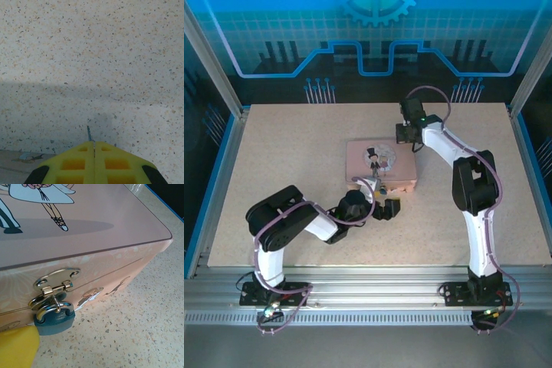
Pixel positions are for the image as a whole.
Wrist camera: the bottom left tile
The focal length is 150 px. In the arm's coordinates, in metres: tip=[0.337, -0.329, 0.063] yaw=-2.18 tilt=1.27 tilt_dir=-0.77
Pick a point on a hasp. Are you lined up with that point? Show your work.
Hasp: pixel (55, 284)
Spot straight below the gripper: (85, 357)
Offset right in the image ≈ -0.042 m
Offset up in the image ≈ 0.009 m
Image right, in the arm's axes = (cos(yaw), sin(yaw)) = (cos(-2.18), sin(-2.18)) = (-0.572, -0.820)
Image up, in the arm's axes = (-sin(yaw), cos(yaw)) = (0.820, -0.572)
Move = offset right · image right + offset up · image up = -0.042 · (-0.572, -0.820) + 0.009 · (0.820, -0.572) = (0.031, 0.029) m
New position = tip + move = (0.337, -0.329) + (0.031, 0.029) = (0.368, -0.300) m
Length of the move = √(0.031² + 0.029²) = 0.042 m
Lined up (within 0.02 m)? 0.042 ≥ 0.02, so no
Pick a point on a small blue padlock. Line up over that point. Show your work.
Small blue padlock: pixel (55, 320)
Spot straight below the gripper: (85, 357)
Offset right in the image ≈ -0.034 m
Offset up in the image ≈ 0.007 m
Image right, in the arm's axes = (cos(yaw), sin(yaw)) = (cos(-2.18), sin(-2.18)) = (-0.572, -0.820)
Image up, in the arm's axes = (-sin(yaw), cos(yaw)) = (0.820, -0.572)
Move = offset right · image right + offset up · image up = -0.034 · (-0.572, -0.820) + 0.007 · (0.820, -0.572) = (0.025, 0.024) m
New position = tip + move = (0.337, -0.329) + (0.025, 0.024) = (0.362, -0.305) m
Length of the move = √(0.025² + 0.024²) = 0.035 m
Lined up already (within 0.02 m)? 0.035 ≥ 0.02, so no
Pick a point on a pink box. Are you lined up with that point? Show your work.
Pink box: pixel (84, 223)
Spot straight below the gripper: (85, 357)
Offset right in the image ≈ -0.038 m
Offset up in the image ≈ 0.042 m
Image right, in the arm's axes = (cos(yaw), sin(yaw)) = (cos(-2.18), sin(-2.18)) = (-0.572, -0.820)
Image up, in the arm's axes = (-sin(yaw), cos(yaw)) = (0.820, -0.572)
Move = offset right · image right + offset up · image up = -0.038 · (-0.572, -0.820) + 0.042 · (0.820, -0.572) = (0.056, 0.007) m
New position = tip + move = (0.337, -0.329) + (0.056, 0.007) = (0.393, -0.322) m
Length of the move = √(0.056² + 0.007²) = 0.056 m
Lined up (within 0.02 m)? 0.056 ≥ 0.02, so no
